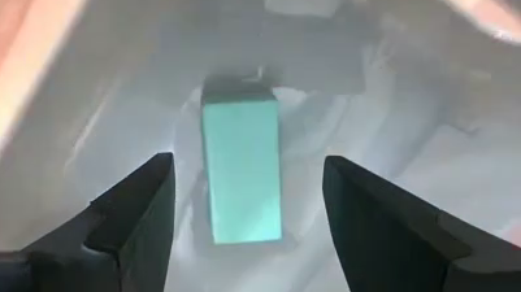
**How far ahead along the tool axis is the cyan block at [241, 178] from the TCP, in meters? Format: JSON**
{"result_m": 0.052}

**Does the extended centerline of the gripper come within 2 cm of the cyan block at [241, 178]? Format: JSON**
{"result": false}

